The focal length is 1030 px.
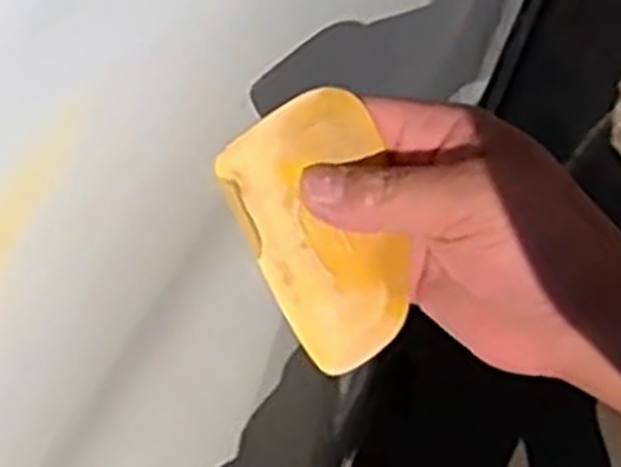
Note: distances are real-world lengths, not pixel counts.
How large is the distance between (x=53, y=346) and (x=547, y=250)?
20.1 cm

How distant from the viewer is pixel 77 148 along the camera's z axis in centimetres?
41.3

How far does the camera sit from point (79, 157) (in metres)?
0.413

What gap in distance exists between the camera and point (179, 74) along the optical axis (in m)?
0.432

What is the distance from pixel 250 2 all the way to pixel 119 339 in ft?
0.510

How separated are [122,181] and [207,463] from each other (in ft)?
0.467

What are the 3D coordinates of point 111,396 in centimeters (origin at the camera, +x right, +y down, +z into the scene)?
(-8.4, 6.9, 44.8)

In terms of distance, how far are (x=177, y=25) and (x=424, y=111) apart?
0.116 m

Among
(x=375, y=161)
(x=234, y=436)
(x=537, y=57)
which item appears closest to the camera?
(x=375, y=161)

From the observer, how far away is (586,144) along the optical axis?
153.1 cm

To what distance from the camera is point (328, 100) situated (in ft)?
1.228

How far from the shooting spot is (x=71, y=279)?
16.70 inches

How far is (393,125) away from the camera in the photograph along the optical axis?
1.261 ft

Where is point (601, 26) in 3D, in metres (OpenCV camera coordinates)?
(0.437, -0.309, 1.502)

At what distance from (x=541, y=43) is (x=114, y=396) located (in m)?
1.098

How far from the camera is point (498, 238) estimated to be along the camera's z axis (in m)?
0.345

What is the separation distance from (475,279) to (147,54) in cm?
16.8

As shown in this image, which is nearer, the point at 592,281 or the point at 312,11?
the point at 592,281

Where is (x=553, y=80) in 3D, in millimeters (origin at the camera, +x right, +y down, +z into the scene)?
(345, -216, 1429)

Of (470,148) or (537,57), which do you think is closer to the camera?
(470,148)

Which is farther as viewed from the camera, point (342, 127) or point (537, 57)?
point (537, 57)

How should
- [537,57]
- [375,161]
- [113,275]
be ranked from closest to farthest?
1. [375,161]
2. [113,275]
3. [537,57]

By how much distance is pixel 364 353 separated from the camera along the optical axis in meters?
0.387
